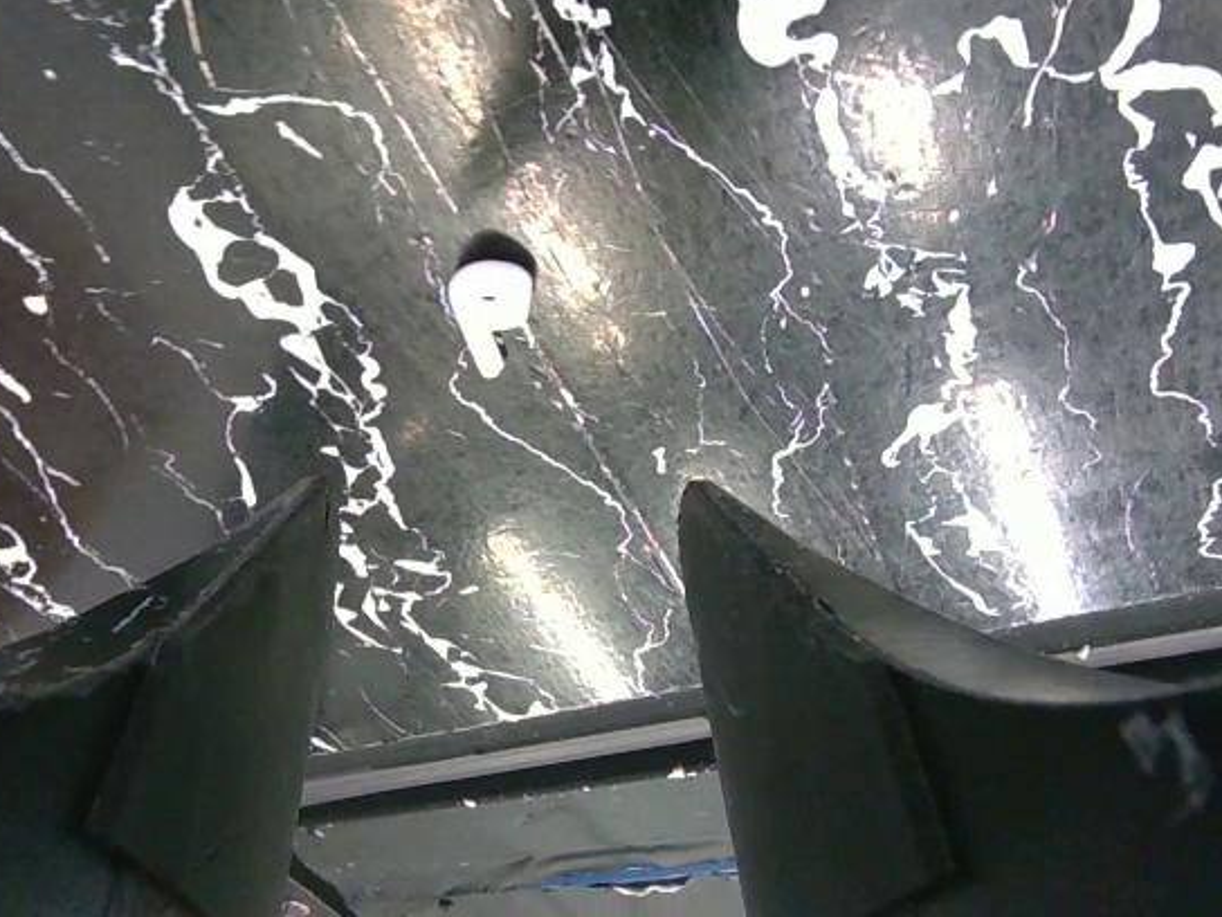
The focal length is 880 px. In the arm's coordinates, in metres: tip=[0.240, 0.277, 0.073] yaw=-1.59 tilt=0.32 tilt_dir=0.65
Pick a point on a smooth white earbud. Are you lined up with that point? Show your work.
Smooth white earbud: pixel (488, 293)
Going straight down, the gripper lands at: (562, 310)
Error right in the picture: about -0.014 m
Error up in the picture: about 0.010 m
Picture right, in the arm's axes = (cos(yaw), sin(yaw)) = (cos(-1.59), sin(-1.59)) = (-0.019, -1.000)
Picture up, in the arm's axes = (-sin(yaw), cos(yaw)) = (1.000, -0.019)
Move = error right * picture right + error up * picture up = -0.014 * (-0.019, -1.000) + 0.010 * (1.000, -0.019) = (0.010, 0.014) m
Target = tip + move = (0.240, 0.277) + (0.010, 0.014) = (0.250, 0.291) m
Distance to move = sqrt(0.010^2 + 0.014^2) = 0.017 m
Lined up (within 0.02 m)? 0.017 < 0.02, so yes
